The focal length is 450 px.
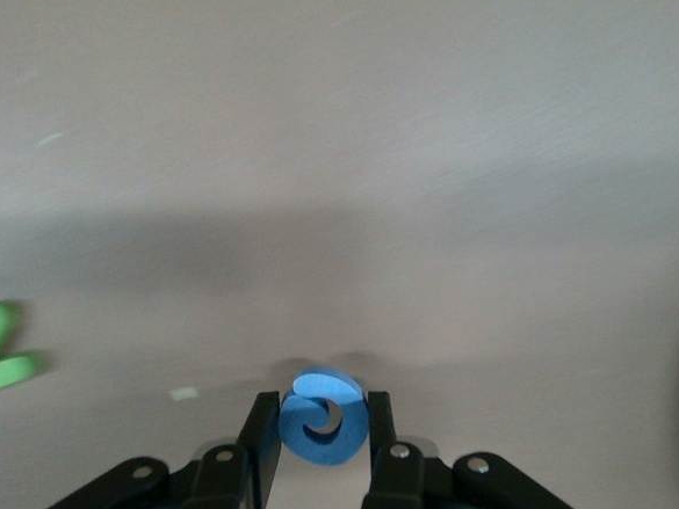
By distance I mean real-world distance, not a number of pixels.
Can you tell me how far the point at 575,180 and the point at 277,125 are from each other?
114 mm

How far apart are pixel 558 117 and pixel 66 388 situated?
21.4cm

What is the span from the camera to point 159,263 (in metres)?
0.17

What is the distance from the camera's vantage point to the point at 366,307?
0.564 feet

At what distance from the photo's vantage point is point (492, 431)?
0.18 metres

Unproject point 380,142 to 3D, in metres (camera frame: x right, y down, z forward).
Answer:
(0.015, -0.042, 0.166)

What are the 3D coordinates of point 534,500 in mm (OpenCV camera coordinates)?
(42, 52, 94)

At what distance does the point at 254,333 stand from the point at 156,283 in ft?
0.14

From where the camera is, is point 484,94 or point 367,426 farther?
point 484,94

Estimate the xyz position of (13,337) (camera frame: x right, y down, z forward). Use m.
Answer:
(-0.123, 0.031, 0.171)

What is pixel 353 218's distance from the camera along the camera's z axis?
0.17 meters

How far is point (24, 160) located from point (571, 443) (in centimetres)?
23.7

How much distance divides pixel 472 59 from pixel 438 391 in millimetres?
127

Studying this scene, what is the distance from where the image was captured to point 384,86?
16.4 cm

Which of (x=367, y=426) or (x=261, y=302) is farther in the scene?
(x=261, y=302)

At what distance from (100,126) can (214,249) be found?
60mm

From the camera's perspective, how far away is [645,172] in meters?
0.17

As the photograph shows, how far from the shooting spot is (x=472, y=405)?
177 millimetres

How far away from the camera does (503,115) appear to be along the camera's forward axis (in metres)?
0.17

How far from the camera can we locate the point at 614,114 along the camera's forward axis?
6.54 inches
